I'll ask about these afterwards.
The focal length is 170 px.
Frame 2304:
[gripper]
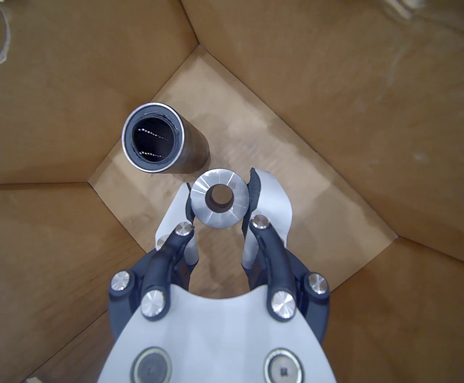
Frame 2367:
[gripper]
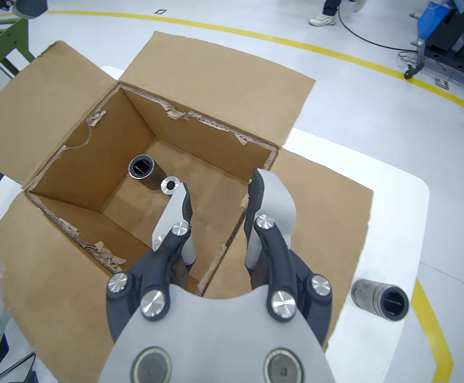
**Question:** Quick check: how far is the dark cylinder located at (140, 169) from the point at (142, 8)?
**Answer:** roughly 235 centimeters

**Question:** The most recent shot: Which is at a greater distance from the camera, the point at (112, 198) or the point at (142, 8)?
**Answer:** the point at (142, 8)

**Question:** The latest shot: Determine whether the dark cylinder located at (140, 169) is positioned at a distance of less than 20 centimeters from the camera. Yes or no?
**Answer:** no

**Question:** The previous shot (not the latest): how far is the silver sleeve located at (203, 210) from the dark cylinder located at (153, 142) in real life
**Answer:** roughly 7 centimeters

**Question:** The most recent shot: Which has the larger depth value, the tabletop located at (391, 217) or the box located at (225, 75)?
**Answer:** the tabletop

